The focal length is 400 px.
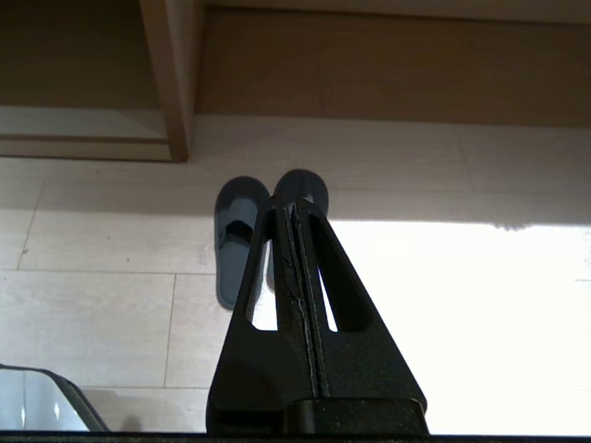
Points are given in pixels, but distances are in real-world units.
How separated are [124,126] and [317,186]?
401 mm

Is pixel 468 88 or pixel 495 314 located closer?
pixel 495 314

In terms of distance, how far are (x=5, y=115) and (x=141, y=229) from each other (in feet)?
1.172

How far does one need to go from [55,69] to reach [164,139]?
0.304 m

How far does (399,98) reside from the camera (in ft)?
3.229

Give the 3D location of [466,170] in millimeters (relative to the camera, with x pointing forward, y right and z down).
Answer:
(908, 372, -114)

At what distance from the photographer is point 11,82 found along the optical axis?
76.7cm

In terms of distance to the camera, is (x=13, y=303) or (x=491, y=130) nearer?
(x=13, y=303)

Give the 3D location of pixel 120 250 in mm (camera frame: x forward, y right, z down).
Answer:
(717, -328, 53)

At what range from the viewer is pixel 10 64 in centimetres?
78.9

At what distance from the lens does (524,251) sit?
83.0cm

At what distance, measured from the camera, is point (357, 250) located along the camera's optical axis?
0.782 m

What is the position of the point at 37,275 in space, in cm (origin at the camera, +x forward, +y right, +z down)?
(67.2, -46.6, 9.8)

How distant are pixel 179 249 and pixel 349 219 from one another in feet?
1.116

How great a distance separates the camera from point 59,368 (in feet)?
1.991

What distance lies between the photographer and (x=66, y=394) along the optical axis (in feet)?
1.261

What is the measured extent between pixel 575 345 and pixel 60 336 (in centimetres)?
90.5

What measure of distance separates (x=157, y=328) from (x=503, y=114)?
926 millimetres

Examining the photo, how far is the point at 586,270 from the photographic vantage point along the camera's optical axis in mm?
829

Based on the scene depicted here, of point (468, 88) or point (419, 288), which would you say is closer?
point (419, 288)

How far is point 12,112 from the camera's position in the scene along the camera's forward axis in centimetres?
73.5
